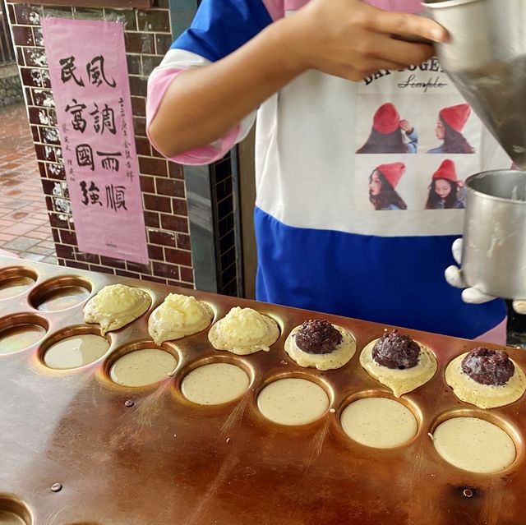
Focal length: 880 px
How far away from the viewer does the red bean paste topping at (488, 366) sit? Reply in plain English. In this image, the depth of the red bean paste topping at (488, 366) is roughly 82.6 cm.
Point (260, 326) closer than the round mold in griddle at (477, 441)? nope
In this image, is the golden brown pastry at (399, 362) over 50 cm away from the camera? yep
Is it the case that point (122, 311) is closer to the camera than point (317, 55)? nope
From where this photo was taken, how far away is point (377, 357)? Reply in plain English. Looking through the camera, point (377, 357) is about 86.0 cm away.
